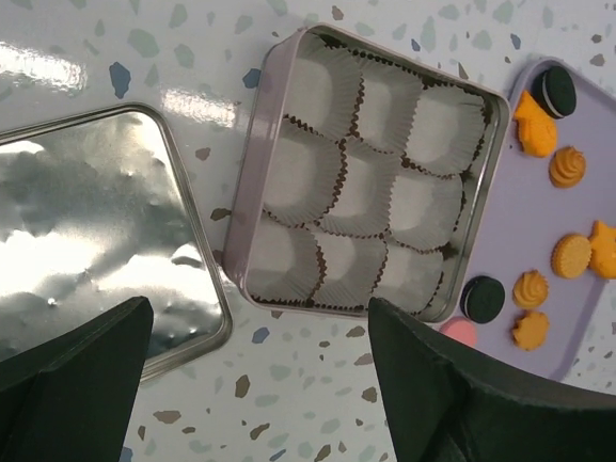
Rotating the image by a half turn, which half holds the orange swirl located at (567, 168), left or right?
left
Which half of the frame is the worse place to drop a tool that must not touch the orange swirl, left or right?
right
